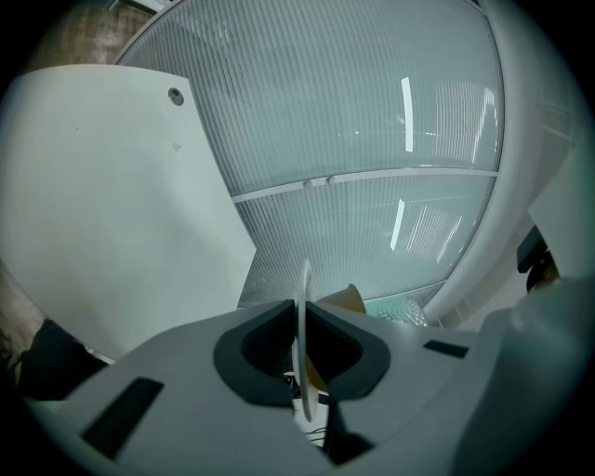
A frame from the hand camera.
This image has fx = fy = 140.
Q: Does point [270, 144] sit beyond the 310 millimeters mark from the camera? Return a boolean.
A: True
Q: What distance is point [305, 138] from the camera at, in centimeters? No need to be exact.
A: 48 centimeters from the camera.
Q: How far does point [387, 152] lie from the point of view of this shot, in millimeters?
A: The depth is 481 millimeters.
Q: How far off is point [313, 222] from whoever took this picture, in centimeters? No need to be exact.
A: I'd estimate 71 centimeters.
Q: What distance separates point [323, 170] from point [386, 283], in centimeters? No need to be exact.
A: About 105 centimeters apart.
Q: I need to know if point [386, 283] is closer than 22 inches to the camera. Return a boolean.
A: False
